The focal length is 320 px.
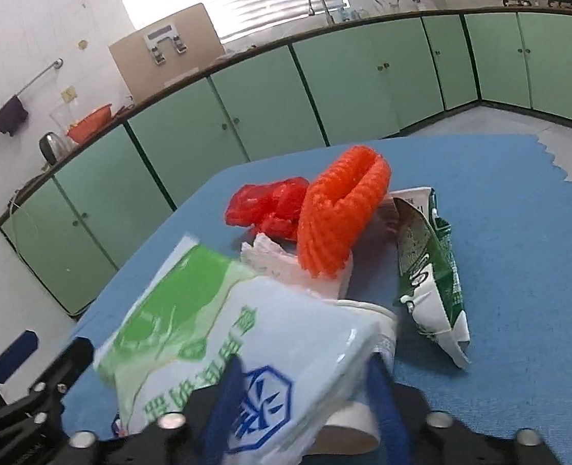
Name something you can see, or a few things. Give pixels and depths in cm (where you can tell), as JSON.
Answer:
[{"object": "crumpled red bag", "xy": [264, 202], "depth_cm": 29.5}, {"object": "orange foam net", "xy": [346, 207]}, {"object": "green wrapper", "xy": [433, 274], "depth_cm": 14.1}]

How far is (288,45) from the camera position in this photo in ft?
4.617

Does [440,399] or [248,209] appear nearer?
[440,399]

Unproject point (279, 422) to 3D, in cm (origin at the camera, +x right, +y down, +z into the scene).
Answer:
(-0.3, 6.1, 8.9)

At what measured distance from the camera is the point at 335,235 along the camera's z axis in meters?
0.187

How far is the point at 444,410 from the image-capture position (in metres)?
0.122

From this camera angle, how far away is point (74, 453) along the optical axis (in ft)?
0.168

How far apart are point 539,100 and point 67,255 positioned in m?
2.979

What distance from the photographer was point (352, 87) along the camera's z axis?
5.243 feet

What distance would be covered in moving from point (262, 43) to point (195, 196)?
4.429 feet

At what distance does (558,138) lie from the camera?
4.037 ft

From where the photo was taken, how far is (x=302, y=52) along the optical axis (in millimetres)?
1445

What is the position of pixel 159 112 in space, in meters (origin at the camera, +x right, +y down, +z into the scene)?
(-0.597, -0.583, 1.338)

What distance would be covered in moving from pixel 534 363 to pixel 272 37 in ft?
6.797

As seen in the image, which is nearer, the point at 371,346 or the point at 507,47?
the point at 371,346

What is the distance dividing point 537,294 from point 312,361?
15.2 cm

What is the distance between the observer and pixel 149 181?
144.4 cm

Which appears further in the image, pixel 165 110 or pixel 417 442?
pixel 165 110
